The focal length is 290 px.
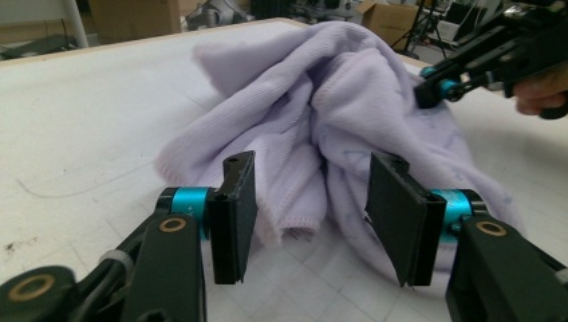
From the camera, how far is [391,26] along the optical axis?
2492 mm

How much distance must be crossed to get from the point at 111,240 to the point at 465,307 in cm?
16.2

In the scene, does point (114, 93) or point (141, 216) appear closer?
point (141, 216)

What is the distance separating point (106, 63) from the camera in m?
0.330

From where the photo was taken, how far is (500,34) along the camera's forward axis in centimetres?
23.9

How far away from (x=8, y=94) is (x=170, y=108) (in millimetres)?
140

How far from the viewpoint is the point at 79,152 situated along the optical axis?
8.17 inches

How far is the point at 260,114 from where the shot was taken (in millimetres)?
174

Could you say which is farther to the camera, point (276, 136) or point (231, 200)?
point (276, 136)

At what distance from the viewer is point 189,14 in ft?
7.417

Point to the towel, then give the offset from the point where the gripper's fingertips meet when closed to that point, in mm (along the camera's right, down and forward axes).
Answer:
(322, 134), offset (14, -23, 65)

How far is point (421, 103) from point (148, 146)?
9.14 inches

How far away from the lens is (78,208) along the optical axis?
169 mm

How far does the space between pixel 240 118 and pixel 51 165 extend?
0.137 metres

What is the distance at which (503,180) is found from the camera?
0.241 metres

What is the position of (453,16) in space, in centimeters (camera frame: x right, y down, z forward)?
(162.8, -138.7, 277.6)

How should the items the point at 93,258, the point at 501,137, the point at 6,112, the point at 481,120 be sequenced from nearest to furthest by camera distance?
1. the point at 93,258
2. the point at 6,112
3. the point at 501,137
4. the point at 481,120

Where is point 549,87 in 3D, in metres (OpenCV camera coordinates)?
(0.218, -0.060, 0.237)
